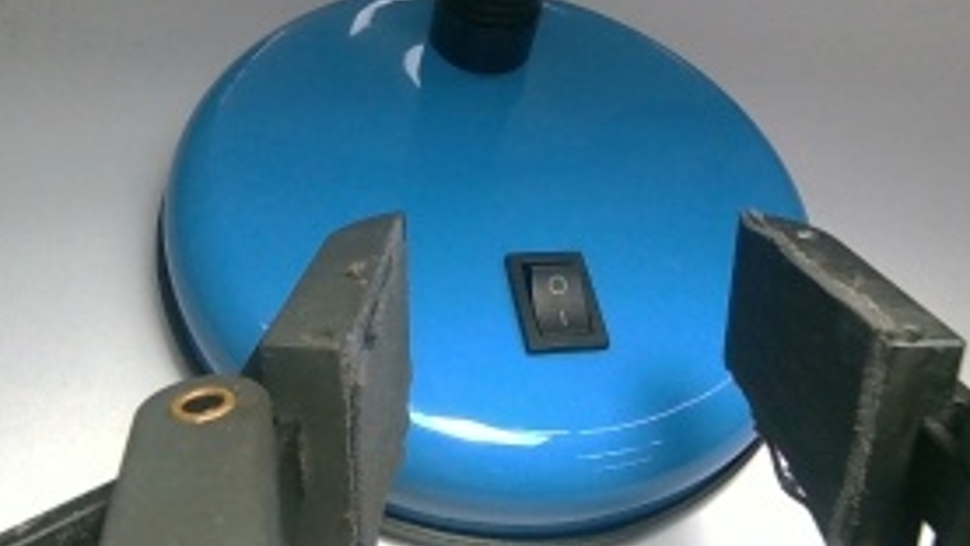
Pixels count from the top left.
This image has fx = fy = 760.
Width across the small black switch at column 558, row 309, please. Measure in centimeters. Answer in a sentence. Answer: To fit around the small black switch at column 558, row 309, the fingers should spread 1.5 centimeters.
